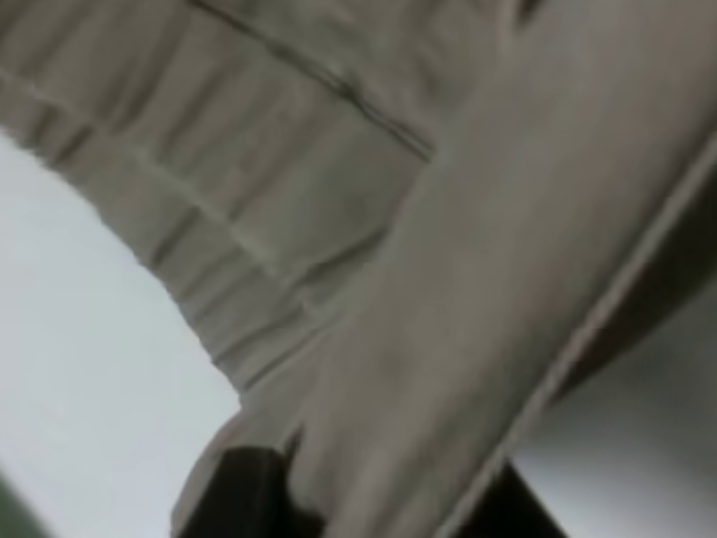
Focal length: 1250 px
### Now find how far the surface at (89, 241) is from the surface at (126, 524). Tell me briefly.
Looks like 0.065 meters.

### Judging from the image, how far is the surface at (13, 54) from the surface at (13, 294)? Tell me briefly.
0.056 meters

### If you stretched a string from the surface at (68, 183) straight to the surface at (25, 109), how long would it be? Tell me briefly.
0.020 meters or so.

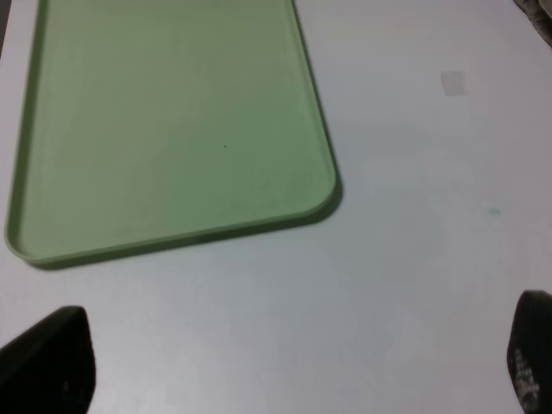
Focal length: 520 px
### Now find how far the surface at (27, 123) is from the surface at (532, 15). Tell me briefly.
Looks like 0.446 meters.

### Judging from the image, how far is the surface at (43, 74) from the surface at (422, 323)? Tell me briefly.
0.379 meters

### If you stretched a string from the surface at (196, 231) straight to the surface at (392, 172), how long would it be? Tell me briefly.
0.156 meters or so.

